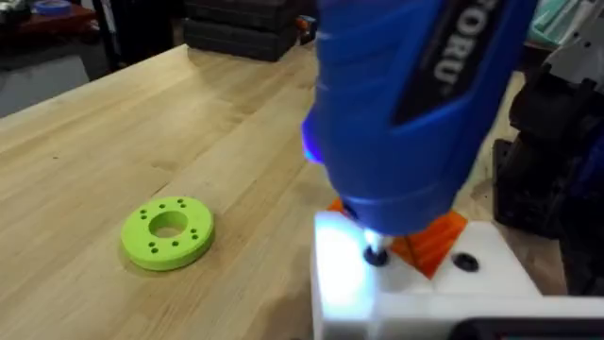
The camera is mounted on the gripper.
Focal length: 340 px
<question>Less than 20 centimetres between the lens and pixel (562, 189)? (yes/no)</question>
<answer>No.</answer>
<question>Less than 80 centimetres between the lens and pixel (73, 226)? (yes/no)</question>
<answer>Yes.</answer>
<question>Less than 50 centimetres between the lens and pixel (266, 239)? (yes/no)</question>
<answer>Yes.</answer>
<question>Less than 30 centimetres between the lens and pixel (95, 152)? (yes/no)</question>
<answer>No.</answer>
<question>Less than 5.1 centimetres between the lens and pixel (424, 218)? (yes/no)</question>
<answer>No.</answer>
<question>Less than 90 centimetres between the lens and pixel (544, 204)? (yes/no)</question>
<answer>Yes.</answer>
